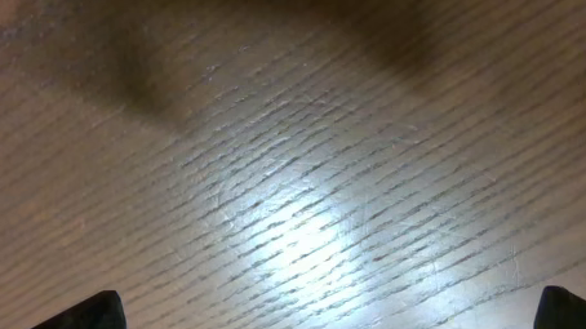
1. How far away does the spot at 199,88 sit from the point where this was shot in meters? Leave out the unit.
0.13
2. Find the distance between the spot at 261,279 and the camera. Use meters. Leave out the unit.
0.16
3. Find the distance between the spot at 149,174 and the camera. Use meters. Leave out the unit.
0.14
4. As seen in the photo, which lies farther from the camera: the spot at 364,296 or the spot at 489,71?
spot at 364,296
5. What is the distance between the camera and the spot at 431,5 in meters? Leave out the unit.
0.12
